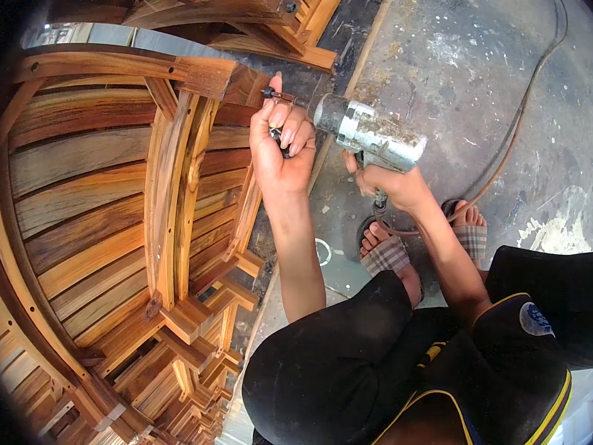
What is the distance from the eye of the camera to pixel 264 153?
0.803 feet

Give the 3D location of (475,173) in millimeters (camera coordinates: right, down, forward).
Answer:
(407, -116, 395)

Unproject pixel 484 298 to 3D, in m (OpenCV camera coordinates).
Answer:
(0.305, 0.126, 0.261)

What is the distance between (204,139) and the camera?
300 millimetres

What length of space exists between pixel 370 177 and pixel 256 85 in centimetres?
17.5

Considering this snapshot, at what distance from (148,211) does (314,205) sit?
392 mm

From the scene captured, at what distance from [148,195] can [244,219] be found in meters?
0.34

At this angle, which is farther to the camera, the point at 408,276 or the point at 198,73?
the point at 408,276

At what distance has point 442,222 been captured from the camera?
0.26m

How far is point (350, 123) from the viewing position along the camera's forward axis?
0.674ft

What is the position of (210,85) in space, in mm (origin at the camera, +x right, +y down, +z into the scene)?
(-94, -144, 197)

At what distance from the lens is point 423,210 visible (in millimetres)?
259

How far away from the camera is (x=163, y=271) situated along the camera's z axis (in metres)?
0.35

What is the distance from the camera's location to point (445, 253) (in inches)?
10.93

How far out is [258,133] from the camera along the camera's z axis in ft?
0.81

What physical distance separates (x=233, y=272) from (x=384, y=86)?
0.74m

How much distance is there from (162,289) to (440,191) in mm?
632

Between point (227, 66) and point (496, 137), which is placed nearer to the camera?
point (227, 66)

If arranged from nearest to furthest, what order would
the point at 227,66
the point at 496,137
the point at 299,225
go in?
the point at 227,66 < the point at 299,225 < the point at 496,137

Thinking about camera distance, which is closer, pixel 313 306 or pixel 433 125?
pixel 313 306

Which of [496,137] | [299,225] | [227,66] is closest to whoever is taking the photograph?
[227,66]

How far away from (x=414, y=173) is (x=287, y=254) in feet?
0.64

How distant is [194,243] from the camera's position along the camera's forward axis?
0.49 m
